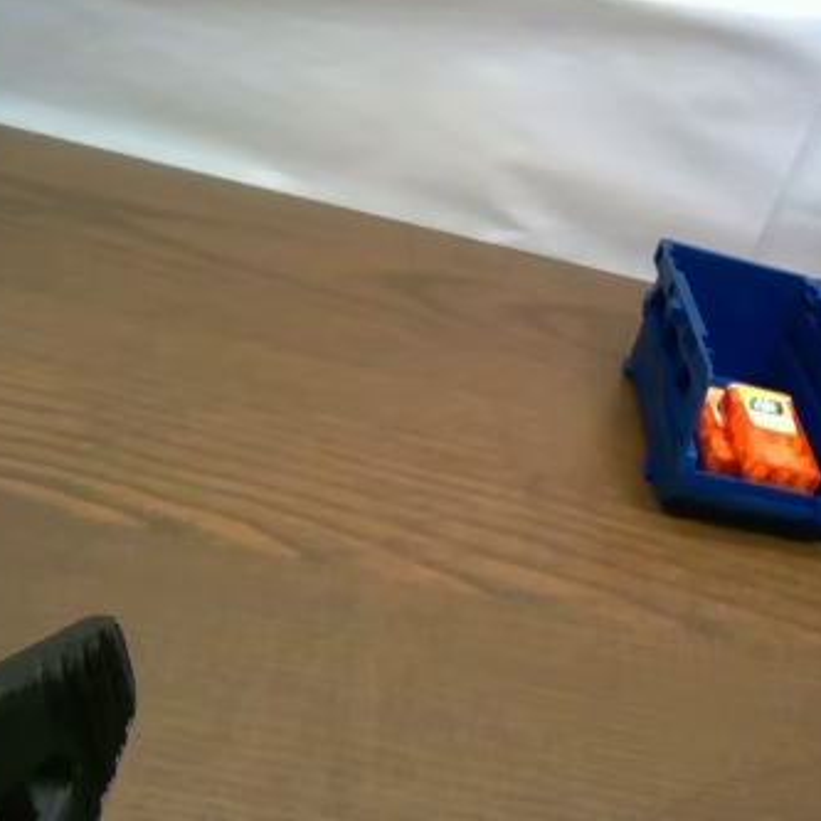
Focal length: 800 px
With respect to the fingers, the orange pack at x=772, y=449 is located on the right.
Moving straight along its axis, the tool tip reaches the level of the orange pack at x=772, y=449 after 0.263 meters.
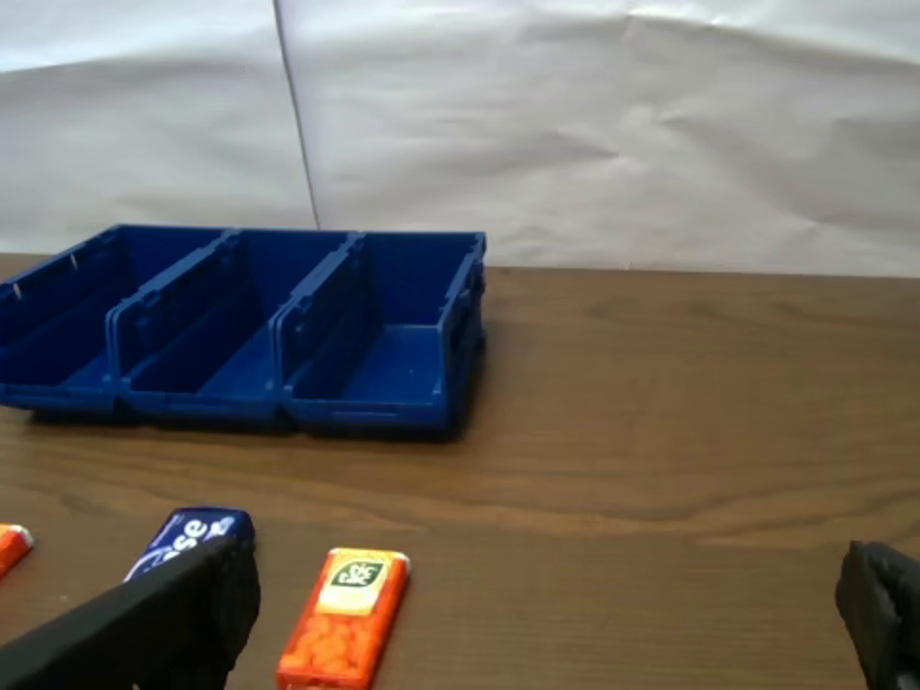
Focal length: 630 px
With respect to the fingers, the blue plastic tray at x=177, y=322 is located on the left.
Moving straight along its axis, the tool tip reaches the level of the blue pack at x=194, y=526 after 0.146 meters.
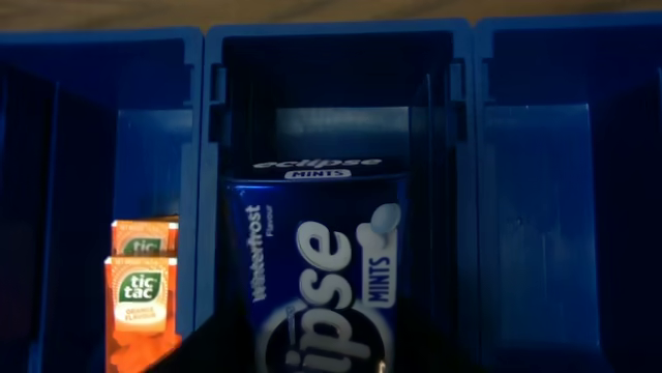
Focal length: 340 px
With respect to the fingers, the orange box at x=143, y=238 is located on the left.
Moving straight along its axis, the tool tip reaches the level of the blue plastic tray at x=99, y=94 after 0.106 meters.
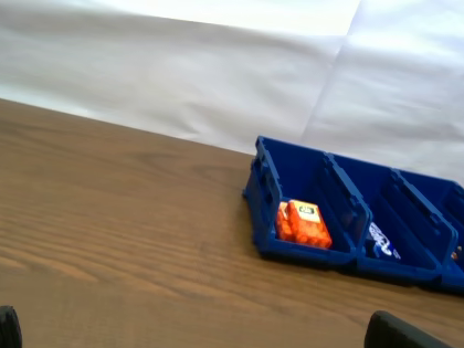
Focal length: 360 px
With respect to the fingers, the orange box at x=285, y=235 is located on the right.
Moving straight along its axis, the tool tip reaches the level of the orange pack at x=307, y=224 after 0.268 meters.
